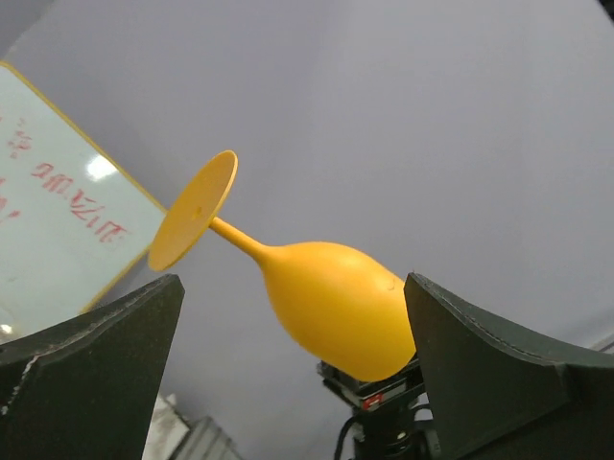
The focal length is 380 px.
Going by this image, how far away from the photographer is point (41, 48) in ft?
2.150

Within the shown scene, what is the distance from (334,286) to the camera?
9.40 inches

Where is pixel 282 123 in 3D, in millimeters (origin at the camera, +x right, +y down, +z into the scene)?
(-45, -183, 615)

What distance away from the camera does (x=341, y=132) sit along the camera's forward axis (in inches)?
23.57

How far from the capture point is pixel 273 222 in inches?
25.98

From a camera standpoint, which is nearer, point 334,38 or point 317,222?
point 334,38

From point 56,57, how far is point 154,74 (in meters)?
0.186

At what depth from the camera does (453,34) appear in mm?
538

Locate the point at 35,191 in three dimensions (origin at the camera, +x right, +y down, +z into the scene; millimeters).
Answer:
(-409, -65, 554)

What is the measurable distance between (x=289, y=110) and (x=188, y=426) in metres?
0.615

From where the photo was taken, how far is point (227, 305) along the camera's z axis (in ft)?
2.304

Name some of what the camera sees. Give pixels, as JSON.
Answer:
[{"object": "glass", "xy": [331, 297]}]

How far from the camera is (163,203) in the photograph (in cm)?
68.1

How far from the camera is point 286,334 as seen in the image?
2.304 ft

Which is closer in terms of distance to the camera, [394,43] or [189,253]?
[394,43]

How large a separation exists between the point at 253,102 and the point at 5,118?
36.3 centimetres
